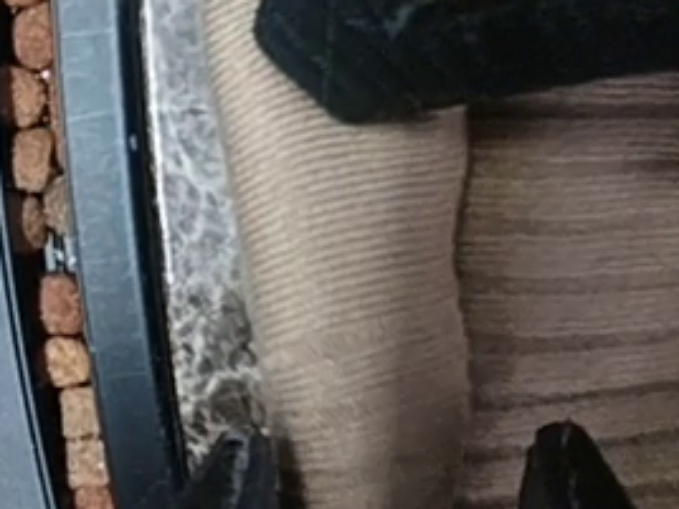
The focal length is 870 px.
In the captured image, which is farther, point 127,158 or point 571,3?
point 127,158

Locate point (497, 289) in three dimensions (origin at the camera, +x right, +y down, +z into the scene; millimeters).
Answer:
(19, 4, 103)

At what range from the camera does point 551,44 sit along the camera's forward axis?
0.07 m

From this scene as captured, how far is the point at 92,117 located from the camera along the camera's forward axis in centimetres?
10.4

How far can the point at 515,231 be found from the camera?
10.2cm

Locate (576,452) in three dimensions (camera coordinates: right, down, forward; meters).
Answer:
(0.020, 0.017, 0.071)

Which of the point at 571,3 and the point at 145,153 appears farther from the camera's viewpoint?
the point at 145,153

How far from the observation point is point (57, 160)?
108 millimetres

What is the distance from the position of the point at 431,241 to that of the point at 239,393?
0.04 metres

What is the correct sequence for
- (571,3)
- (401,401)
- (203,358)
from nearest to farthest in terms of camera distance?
(571,3)
(401,401)
(203,358)

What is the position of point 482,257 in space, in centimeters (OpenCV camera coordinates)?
(1.7, 0.0, 10.3)

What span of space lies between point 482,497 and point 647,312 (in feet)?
0.10

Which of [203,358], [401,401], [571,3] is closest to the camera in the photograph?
[571,3]

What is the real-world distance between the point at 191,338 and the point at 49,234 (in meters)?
0.03

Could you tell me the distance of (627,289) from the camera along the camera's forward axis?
0.10 m

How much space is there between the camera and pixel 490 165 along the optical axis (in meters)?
0.10

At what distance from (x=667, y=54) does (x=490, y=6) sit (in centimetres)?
1.6

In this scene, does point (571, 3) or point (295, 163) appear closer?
point (571, 3)

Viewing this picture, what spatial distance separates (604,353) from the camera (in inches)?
4.12

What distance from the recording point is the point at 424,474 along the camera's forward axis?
0.299 ft

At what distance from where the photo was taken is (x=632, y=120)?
0.331ft

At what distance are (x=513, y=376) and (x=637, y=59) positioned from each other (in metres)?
0.05

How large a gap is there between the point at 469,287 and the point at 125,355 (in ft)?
0.15
